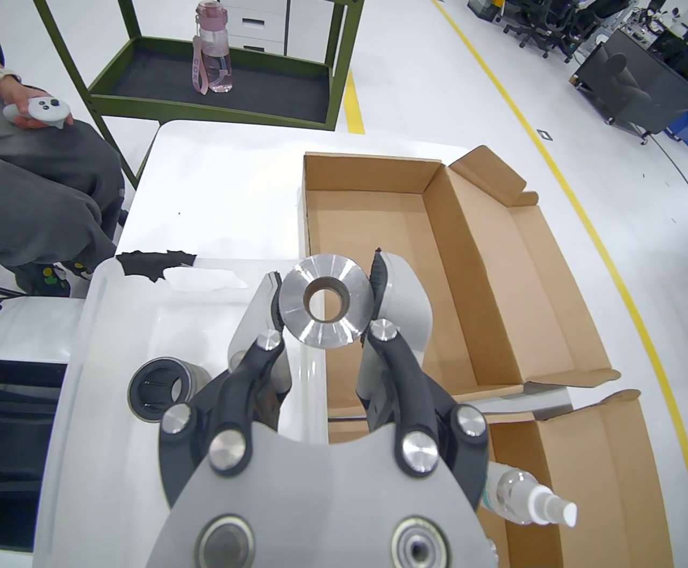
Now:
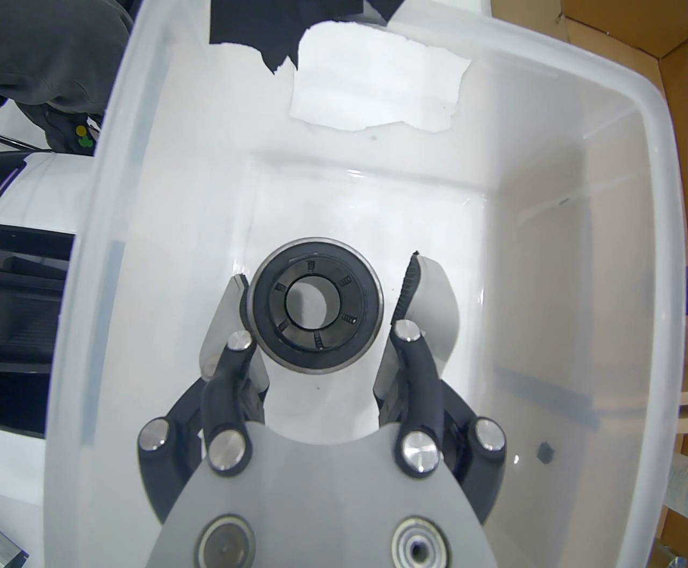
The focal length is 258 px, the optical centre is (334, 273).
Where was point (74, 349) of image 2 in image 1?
[64, 408]
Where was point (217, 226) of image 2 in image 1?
[138, 349]
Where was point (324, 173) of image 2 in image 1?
[203, 309]
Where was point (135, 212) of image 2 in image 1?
[90, 353]
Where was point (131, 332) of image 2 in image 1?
[85, 406]
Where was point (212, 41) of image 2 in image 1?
[126, 274]
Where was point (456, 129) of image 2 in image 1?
[253, 286]
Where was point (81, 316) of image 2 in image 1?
[67, 395]
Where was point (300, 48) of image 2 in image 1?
[164, 273]
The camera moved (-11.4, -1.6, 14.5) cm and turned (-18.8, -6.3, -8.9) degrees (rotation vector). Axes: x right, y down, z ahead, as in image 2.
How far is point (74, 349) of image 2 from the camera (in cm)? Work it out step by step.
Same point in image 1: (64, 408)
Lens distortion: too large to triangulate
Depth ~ 6.5 cm
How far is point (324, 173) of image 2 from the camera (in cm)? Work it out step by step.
Same point in image 1: (203, 309)
Lens distortion: small
Without the rotation = (203, 309) rotated by (18.8, 6.3, 8.9) degrees = (237, 206)
Disparity in x = 237 - 324 = -87 px
Pixels from centre = 237 - 334 = -97 px
Depth = (focal length * move right - pixels from centre * move ahead) / disparity = (258 * (-11.4) - (-97) * 14.5) / (-87) = (-2941.2 - (-1406.5)) / (-87) = -1534.7 / (-87) = 17.6 cm
